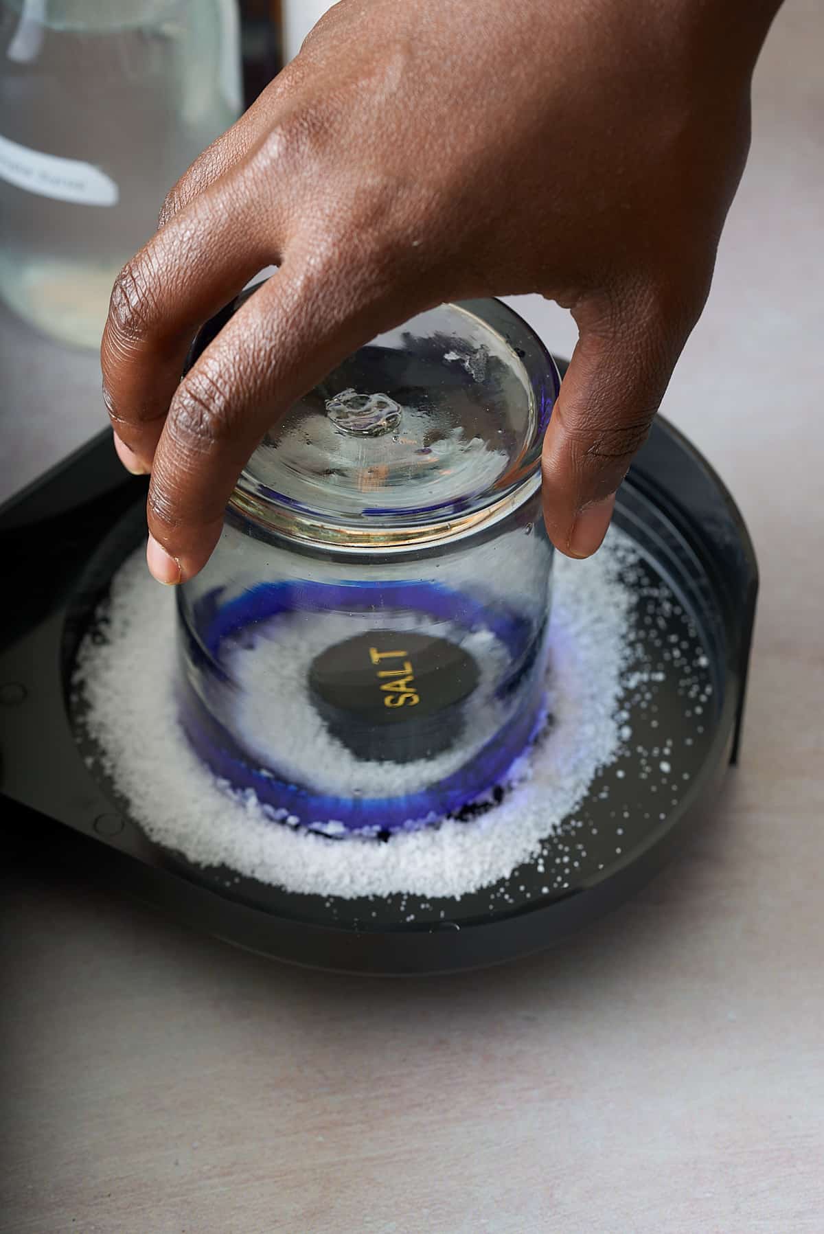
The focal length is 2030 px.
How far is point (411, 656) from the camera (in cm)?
42.3
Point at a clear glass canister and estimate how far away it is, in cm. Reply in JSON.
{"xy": [381, 585], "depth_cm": 41.2}
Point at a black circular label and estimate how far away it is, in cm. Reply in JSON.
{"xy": [393, 693], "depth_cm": 42.5}
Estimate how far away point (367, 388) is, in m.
0.425
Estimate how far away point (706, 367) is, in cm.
57.7
